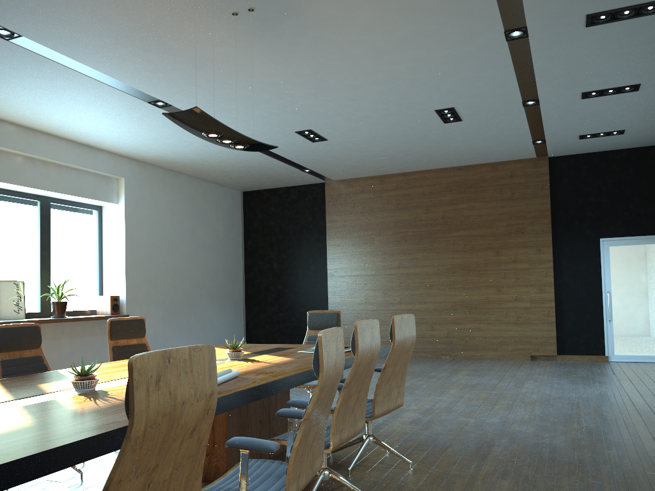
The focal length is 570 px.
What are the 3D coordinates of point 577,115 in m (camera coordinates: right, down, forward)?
(3.51, -2.19, 7.95)

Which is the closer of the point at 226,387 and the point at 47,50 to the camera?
the point at 226,387

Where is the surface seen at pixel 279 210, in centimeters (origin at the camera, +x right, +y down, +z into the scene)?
(-107, -137, 1257)

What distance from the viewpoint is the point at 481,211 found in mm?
10739

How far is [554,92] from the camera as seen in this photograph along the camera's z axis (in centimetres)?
700

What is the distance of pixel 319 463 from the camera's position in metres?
2.81

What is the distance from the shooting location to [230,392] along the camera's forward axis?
2860mm

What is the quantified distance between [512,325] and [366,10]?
7.16 m

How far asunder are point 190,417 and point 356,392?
1.73m

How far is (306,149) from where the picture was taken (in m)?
9.39

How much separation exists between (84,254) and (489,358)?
7387 millimetres

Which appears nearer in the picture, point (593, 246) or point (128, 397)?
point (128, 397)

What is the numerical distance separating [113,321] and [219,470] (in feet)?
6.66

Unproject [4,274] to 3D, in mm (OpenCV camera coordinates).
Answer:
(-4562, 41, 8011)

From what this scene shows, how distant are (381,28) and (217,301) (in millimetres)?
7803

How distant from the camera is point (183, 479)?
1918 millimetres

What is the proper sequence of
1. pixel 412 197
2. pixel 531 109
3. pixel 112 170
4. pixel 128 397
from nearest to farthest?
pixel 128 397, pixel 531 109, pixel 112 170, pixel 412 197

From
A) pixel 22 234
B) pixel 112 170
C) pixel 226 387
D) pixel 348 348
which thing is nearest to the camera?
pixel 226 387

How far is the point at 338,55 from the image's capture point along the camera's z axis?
18.9 ft

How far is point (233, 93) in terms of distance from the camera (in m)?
6.73

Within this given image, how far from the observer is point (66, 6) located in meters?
4.66

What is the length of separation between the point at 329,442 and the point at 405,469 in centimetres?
100
